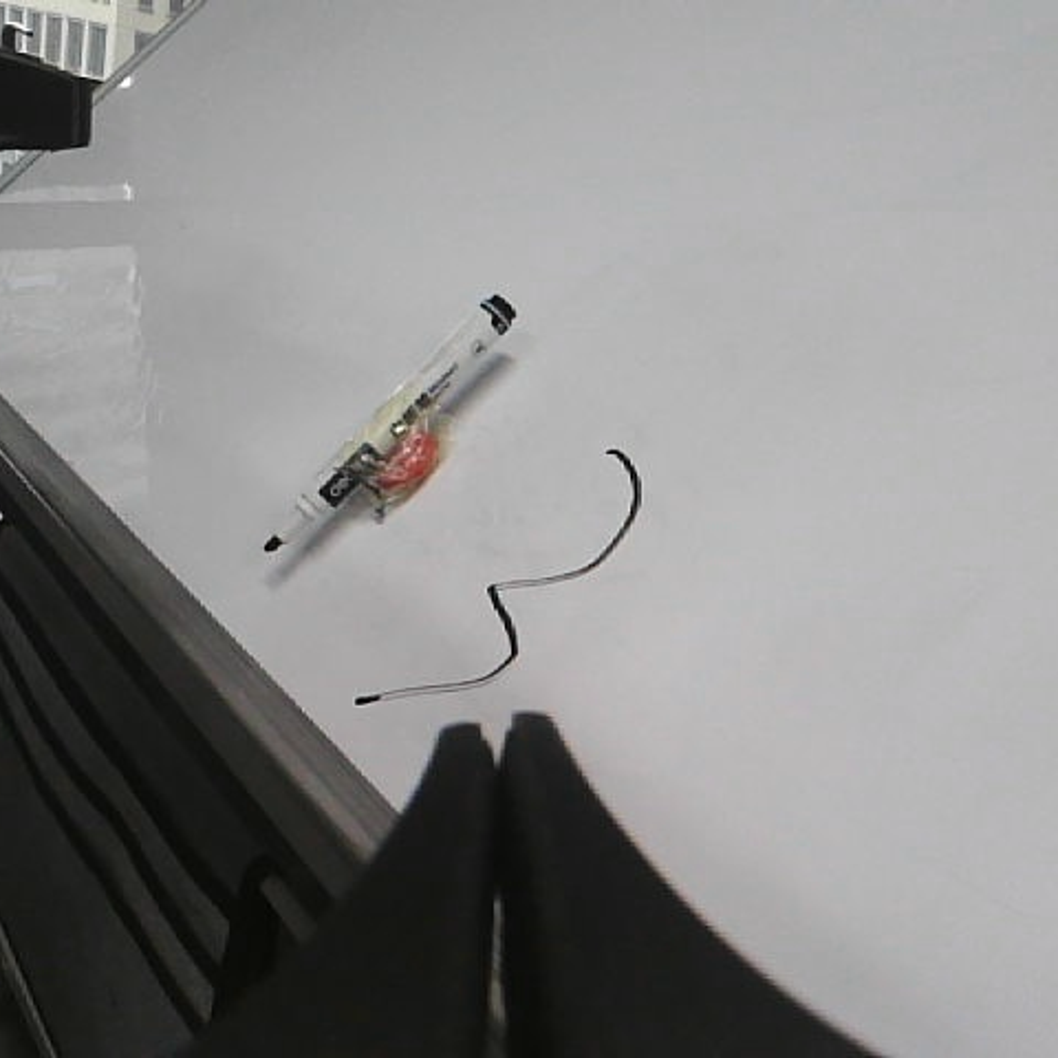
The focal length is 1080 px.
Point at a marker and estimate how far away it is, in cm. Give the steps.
Location: (461, 351)
Edge pixels: (268, 552), (508, 303)
Apparent size = √((508 − 268)² + (552 − 303)²) = 346 px
True size ≈ 13.7 cm
Distance = focal length × true size / apparent size = 1080 × 13.7 / 346 = 42.8 cm
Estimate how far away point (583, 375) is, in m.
0.426
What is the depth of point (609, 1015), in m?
0.064
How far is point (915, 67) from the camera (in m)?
0.440
